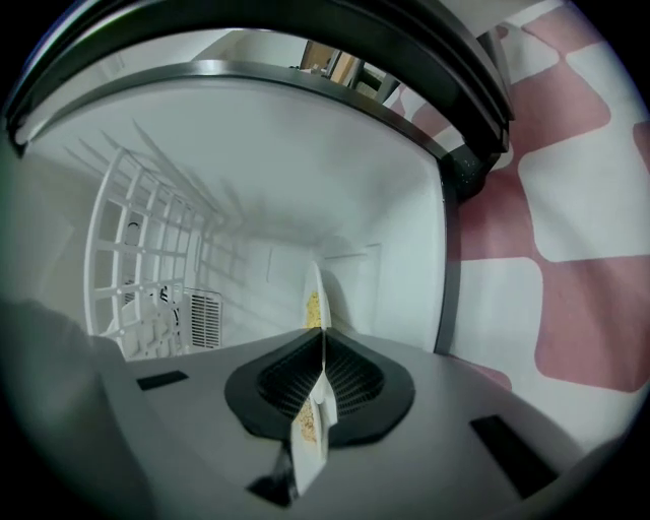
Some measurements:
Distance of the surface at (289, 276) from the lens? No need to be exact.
I'd estimate 0.25 m.
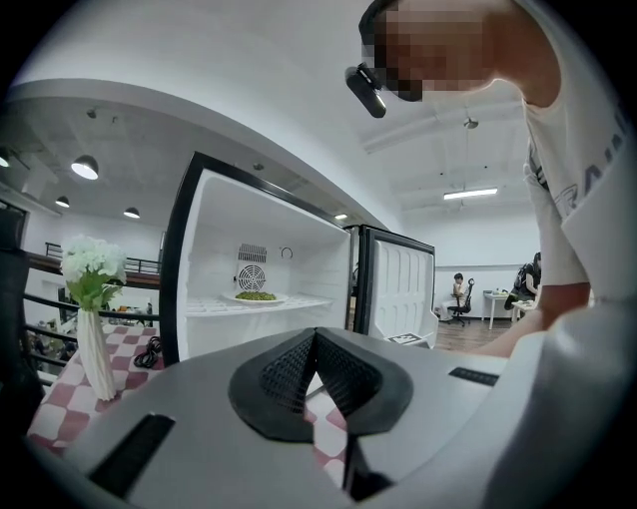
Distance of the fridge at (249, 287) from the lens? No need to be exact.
I'd estimate 0.40 m.
